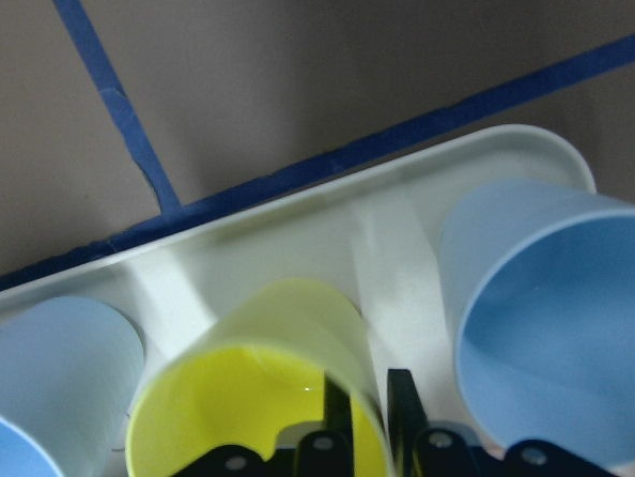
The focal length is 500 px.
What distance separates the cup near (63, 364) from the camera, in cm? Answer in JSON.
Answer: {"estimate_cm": 17.1}
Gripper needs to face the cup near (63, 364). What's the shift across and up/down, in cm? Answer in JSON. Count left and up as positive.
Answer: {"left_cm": 10.4, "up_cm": 0.7}
